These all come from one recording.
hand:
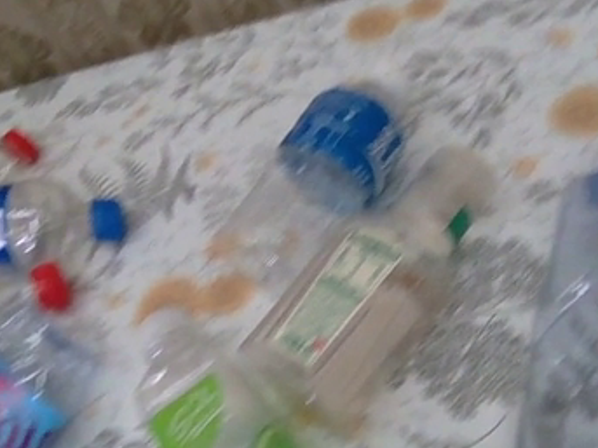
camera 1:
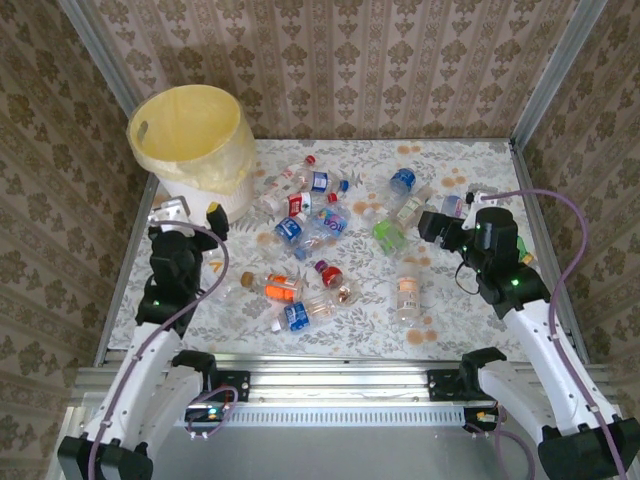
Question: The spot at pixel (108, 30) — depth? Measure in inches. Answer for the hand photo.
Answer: 24.1

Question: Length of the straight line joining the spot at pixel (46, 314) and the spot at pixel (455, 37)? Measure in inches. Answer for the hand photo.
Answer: 13.4

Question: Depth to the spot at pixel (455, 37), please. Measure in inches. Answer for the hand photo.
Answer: 19.3

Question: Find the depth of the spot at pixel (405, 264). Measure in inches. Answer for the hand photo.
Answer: 13.0

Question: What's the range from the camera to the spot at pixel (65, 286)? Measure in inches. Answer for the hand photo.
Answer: 17.5

